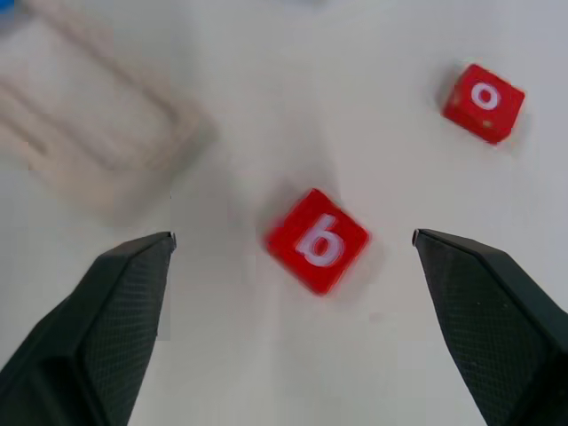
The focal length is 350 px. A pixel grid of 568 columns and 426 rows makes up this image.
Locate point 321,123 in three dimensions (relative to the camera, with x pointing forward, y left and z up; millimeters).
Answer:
(170, -21, 43)

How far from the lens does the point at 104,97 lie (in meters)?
0.16

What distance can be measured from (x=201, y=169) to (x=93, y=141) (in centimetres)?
4.7

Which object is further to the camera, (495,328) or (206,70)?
(206,70)

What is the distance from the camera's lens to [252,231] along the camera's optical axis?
0.15 m

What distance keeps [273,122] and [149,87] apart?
0.06 m

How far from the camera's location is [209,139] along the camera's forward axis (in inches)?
6.28

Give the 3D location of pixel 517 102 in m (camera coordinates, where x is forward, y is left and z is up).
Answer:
(0.174, -0.120, 0.055)

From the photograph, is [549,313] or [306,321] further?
[306,321]

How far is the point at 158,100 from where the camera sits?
0.525ft

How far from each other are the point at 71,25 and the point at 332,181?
0.468ft

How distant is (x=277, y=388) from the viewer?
0.14 metres

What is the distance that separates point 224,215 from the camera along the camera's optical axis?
15.1 cm

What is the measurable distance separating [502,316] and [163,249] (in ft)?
0.26

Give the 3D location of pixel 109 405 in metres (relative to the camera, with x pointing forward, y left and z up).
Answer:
(0.064, 0.031, -0.036)

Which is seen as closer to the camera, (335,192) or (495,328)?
(495,328)

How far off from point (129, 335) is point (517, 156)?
0.627ft

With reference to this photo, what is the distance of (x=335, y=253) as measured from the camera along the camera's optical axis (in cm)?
14.1

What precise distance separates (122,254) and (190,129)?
0.10 m

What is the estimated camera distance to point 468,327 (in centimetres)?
7.7

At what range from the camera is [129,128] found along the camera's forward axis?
0.15m
